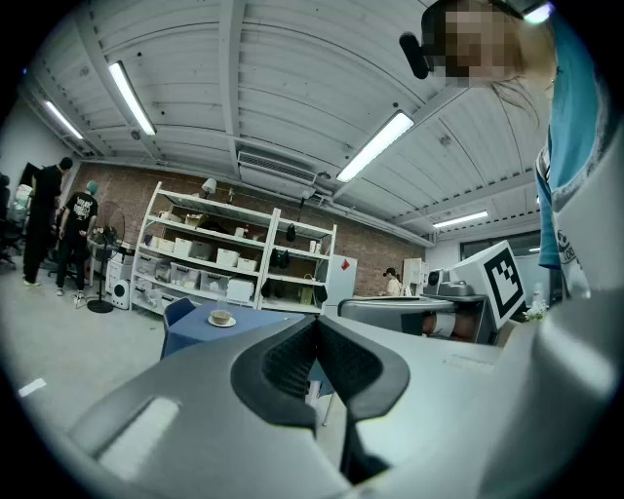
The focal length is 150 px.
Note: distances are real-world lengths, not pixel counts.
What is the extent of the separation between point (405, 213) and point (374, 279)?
1762 millimetres

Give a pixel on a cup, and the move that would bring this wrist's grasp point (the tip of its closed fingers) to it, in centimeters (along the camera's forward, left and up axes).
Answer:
(221, 318), offset (54.4, 49.1, -32.8)

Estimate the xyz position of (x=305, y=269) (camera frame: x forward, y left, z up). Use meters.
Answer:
(2.763, 0.154, -0.450)

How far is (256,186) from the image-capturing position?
2517 millimetres

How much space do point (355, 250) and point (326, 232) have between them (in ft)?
3.960

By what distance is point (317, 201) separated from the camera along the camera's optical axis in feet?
9.642

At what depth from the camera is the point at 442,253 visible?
12.106ft

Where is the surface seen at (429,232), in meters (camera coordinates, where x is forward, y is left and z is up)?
(3.873, -3.586, 0.415)

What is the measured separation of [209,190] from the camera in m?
1.867

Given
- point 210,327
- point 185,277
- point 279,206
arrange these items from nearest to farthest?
point 210,327, point 185,277, point 279,206

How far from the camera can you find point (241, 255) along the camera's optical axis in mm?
2417

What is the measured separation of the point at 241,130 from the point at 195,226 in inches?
59.17

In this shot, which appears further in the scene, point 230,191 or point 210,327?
point 230,191

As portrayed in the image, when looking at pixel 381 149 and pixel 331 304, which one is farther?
pixel 331 304

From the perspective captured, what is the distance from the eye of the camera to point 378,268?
3.396 meters

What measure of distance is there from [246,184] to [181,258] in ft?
5.399

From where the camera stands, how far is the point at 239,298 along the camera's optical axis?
1711mm

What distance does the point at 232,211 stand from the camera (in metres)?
1.972
